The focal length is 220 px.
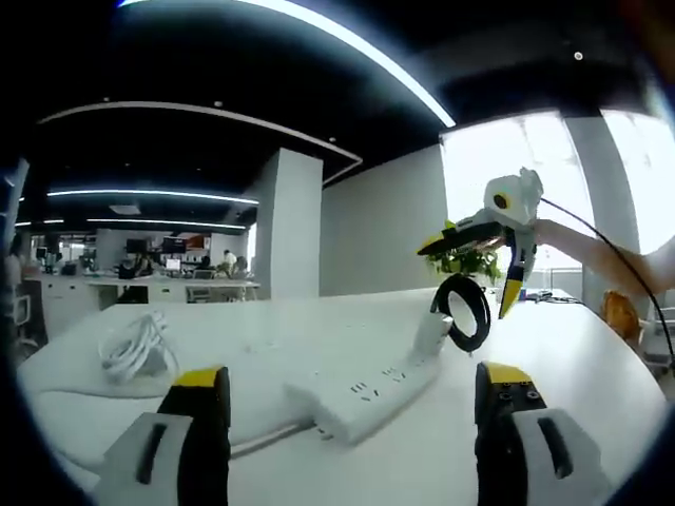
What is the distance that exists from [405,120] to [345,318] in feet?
8.66

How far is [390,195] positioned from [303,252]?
55.27 inches

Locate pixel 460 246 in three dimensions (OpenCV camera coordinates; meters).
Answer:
(0.171, -0.030, 0.309)

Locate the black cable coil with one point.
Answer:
[465, 325]

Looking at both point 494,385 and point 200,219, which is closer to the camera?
point 494,385

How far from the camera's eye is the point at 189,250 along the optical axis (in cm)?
411.2

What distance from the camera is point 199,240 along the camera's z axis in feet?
14.10

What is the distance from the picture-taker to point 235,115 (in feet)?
6.17

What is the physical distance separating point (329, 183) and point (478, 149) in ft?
8.61

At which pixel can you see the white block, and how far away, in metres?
[430, 333], 0.256 metres

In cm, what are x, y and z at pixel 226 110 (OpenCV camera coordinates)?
(-136.8, -175.0, 177.0)

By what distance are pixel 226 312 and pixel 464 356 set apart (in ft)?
2.13

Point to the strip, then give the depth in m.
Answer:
[364,392], 0.171 m

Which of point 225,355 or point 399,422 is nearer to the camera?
point 399,422

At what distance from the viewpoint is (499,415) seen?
0.179 ft

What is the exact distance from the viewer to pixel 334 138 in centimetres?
270.0

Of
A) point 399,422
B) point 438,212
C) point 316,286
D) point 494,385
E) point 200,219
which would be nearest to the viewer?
point 494,385

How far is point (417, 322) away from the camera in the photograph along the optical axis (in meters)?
0.55

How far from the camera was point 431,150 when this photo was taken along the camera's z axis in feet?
7.99

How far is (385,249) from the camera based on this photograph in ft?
9.64
